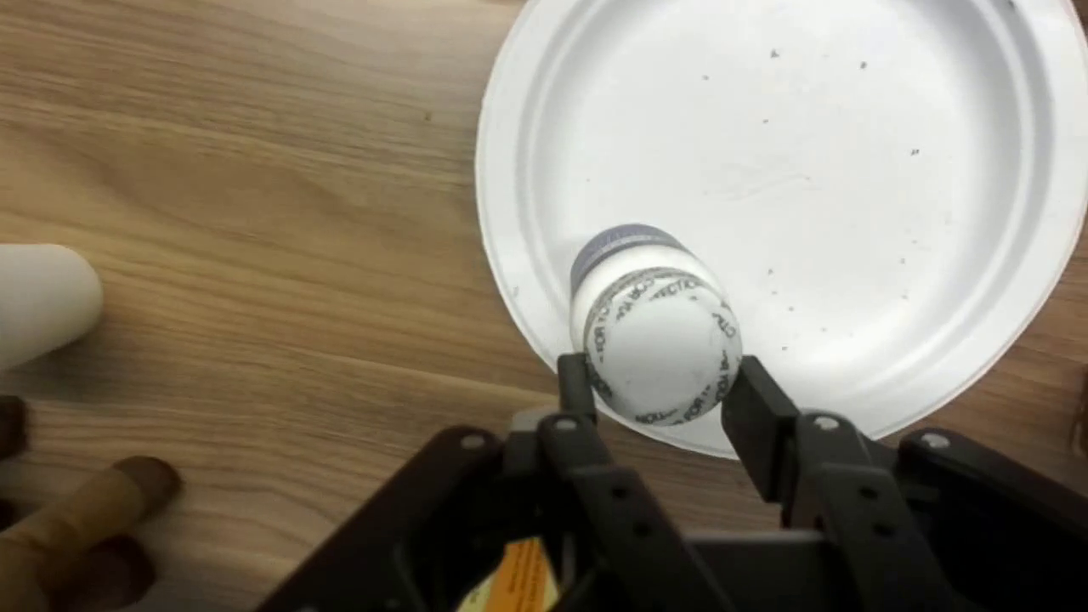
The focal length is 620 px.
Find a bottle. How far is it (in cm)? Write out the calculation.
Pixel: (655, 332)
Edge pixels: (586, 355), (721, 290)
Span in the image = √((721 − 586)² + (355 − 290)²) = 150 px
Actual span ≈ 3.7 cm
Distance = focal length × actual span ÷ span in the image = 620 × 3.7 ÷ 150 = 15.3 cm
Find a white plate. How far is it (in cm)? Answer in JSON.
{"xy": [840, 137], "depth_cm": 23.0}
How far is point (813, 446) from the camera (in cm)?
11.7
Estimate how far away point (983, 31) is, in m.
0.213
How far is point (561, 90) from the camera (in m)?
0.234
